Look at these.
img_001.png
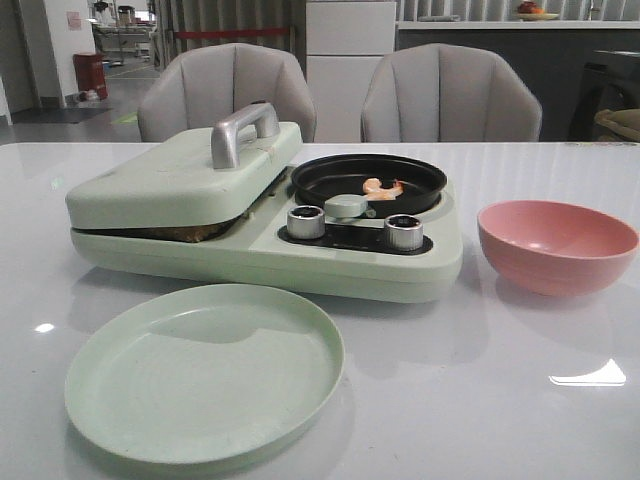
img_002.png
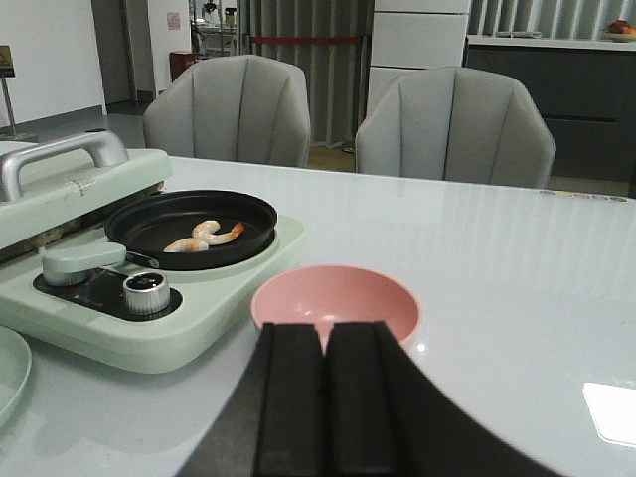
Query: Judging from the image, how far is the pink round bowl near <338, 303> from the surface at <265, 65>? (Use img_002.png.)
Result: roughly 108.6 cm
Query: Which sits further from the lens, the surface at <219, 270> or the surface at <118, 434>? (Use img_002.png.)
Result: That's the surface at <219, 270>.
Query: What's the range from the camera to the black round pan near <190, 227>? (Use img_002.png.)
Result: It's 51.9 cm away.
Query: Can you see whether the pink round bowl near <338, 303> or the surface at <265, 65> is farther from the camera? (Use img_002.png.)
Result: I think the surface at <265, 65>.
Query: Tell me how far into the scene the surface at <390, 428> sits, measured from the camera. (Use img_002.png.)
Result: Approximately 8.1 cm.
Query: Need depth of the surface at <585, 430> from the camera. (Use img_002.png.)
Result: About 34.8 cm from the camera.
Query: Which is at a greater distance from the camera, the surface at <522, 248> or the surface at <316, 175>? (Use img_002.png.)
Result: The surface at <316, 175> is the farther one.
